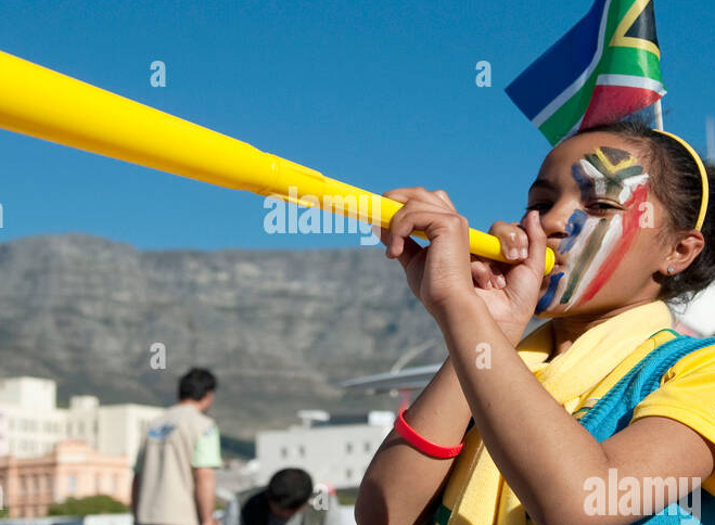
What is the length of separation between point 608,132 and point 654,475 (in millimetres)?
598

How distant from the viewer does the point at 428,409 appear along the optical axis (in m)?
1.87

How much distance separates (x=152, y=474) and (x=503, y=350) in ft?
18.9

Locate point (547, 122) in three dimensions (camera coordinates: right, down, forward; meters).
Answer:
(0.40, -0.30, 2.81)

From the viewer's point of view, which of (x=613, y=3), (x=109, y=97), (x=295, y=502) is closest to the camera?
(x=109, y=97)

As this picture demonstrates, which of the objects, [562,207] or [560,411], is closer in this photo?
[560,411]

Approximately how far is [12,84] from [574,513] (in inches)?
32.1

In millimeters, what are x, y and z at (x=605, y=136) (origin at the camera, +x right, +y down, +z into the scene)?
(374, -190, 2004)

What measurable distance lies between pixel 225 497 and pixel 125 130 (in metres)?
8.18

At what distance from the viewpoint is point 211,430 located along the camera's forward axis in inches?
285

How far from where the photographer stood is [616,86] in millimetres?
2586

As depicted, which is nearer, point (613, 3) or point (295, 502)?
point (613, 3)

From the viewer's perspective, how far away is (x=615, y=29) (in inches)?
108

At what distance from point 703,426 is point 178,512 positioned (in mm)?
5690

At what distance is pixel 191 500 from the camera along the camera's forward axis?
712 cm

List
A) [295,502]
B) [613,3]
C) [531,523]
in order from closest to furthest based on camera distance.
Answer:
[531,523], [613,3], [295,502]

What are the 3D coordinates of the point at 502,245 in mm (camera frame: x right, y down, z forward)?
(202, -23, 1846)

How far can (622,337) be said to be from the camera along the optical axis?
1881mm

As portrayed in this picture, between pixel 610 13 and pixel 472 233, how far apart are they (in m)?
1.24

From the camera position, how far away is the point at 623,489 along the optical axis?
1610 mm

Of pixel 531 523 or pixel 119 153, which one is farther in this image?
pixel 531 523

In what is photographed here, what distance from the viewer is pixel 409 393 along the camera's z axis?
794cm

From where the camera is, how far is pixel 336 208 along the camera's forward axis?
5.24ft
